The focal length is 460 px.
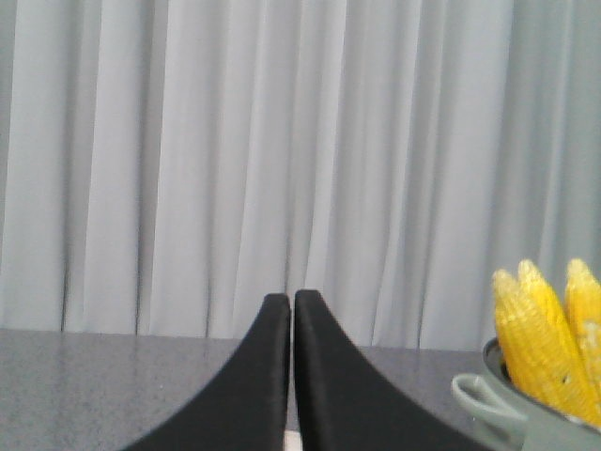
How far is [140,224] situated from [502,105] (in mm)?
643

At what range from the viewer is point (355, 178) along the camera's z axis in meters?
0.802

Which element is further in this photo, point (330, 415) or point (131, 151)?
point (131, 151)

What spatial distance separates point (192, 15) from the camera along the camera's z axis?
752 millimetres

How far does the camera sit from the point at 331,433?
61mm

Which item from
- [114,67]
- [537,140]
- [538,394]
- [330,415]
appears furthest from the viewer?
[537,140]

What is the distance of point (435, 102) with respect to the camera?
799 mm

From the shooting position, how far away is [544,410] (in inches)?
13.37

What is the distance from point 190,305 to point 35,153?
1.173 feet

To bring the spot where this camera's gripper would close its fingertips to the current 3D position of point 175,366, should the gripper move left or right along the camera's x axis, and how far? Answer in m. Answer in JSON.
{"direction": "left", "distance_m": 0.166}

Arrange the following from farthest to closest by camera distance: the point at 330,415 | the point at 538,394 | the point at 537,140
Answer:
1. the point at 537,140
2. the point at 538,394
3. the point at 330,415

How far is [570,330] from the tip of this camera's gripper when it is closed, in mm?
457

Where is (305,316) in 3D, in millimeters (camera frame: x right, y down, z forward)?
(4, 24, 102)

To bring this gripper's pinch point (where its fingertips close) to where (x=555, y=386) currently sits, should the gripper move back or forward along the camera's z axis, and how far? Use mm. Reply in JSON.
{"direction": "forward", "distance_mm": 248}

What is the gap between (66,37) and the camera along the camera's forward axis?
76.7 cm

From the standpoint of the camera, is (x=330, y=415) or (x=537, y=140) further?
(x=537, y=140)

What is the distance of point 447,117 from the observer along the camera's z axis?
0.801 metres

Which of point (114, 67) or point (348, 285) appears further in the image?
point (348, 285)

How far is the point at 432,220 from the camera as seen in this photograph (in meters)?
0.812

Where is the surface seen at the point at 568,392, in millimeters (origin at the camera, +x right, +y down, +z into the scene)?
(220, 147, 369)

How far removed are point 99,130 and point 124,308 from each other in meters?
0.301

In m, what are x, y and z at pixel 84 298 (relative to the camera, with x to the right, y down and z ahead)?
(-0.343, 0.156, 0.790)

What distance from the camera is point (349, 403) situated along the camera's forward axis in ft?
0.229

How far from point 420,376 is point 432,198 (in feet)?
0.963

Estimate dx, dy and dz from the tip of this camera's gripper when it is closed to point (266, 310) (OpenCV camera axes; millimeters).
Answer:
(-5, -6, -16)

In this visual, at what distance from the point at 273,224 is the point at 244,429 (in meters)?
0.733

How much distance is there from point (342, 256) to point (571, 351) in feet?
1.350
